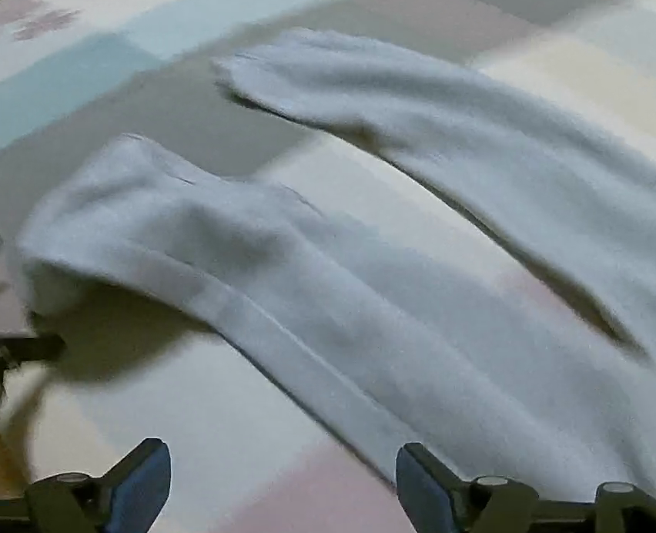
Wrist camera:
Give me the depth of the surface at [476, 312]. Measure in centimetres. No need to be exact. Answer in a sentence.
The surface at [476, 312] lies at roughly 31 centimetres from the camera.
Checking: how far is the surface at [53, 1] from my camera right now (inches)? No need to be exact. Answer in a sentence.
Measured from the camera, the surface at [53, 1] is 31 inches away.
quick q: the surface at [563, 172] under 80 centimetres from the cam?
yes
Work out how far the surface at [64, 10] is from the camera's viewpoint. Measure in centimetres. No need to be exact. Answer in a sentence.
The range from the camera to the surface at [64, 10] is 74 centimetres.
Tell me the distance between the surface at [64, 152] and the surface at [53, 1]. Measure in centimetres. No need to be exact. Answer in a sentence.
The Euclidean distance from the surface at [64, 152] to the surface at [53, 1] measures 53 centimetres.
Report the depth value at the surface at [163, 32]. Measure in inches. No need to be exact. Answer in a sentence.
The camera is separated from the surface at [163, 32] by 24 inches.
